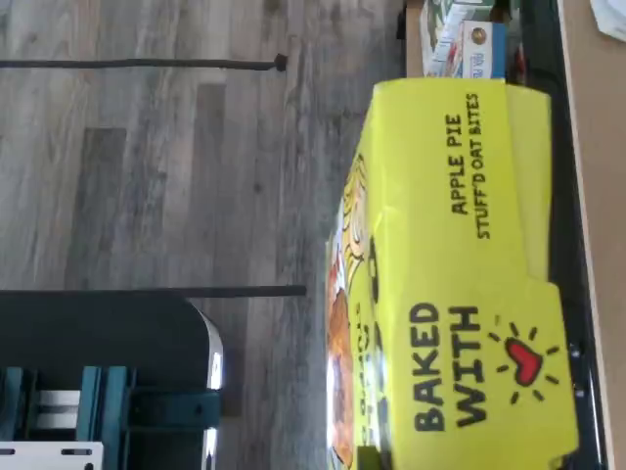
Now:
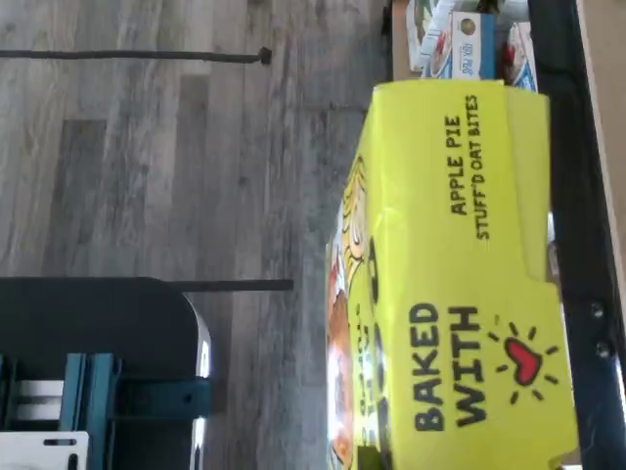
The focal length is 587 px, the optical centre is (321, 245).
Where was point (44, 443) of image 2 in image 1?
[62, 452]
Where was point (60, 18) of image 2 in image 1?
[80, 27]
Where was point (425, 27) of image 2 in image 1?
[438, 35]
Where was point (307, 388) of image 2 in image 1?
[320, 393]
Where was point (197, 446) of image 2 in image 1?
[208, 454]
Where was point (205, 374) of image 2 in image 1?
[217, 384]
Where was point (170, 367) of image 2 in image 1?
[182, 378]
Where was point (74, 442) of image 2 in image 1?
[90, 452]
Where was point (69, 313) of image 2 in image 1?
[87, 326]
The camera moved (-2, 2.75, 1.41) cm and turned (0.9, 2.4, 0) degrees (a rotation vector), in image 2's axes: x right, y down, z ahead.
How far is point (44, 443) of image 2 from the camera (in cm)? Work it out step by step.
In image 1: (62, 452)
Lens distortion: small
Without the rotation = (62, 452) rotated by (-0.9, -2.4, 0) degrees = (30, 467)
Disparity in y = 467 − 443 = 24 px
Pixels from centre = 467 − 245 = 222 px
Depth = (focal length × move down − pixels from centre × move ahead) ÷ disparity = (587 × 2.75 − 222 × 1.41) ÷ 24 = (1614.25 − 313.02) ÷ 24 = 1301.23 ÷ 24 = 54.2 cm
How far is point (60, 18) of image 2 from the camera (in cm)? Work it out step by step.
In image 1: (80, 27)
Lens distortion: small
Without the rotation = (80, 27) rotated by (-0.9, -2.4, 0) degrees = (52, 34)
Disparity in y = 34 − 18 = 16 px
Pixels from centre = 34 − 245 = -211 px
Depth = (focal length × move down − pixels from centre × move ahead) ÷ disparity = (587 × 2.75 − (-211) × 1.41) ÷ 16 = (1614.25 − (-297.51)) ÷ 16 = 1911.76 ÷ 16 = 119.5 cm
